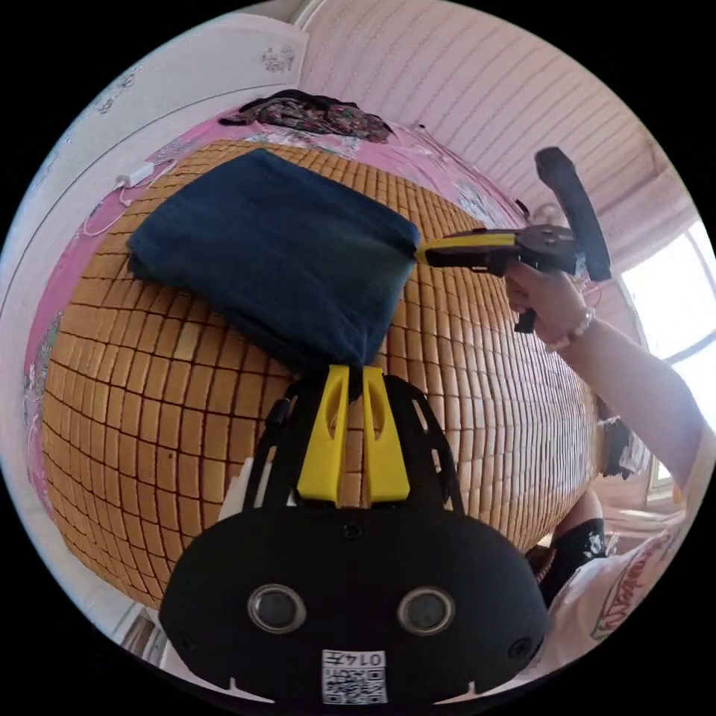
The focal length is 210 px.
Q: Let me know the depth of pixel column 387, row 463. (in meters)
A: Its depth is about 0.069m.
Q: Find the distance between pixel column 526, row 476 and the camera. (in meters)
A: Approximately 0.278m.
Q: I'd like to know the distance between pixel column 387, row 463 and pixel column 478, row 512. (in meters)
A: ~0.284m
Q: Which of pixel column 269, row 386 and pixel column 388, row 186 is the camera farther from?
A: Pixel column 388, row 186 is the more distant one.
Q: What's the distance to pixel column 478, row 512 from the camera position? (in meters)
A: About 0.226m from the camera.
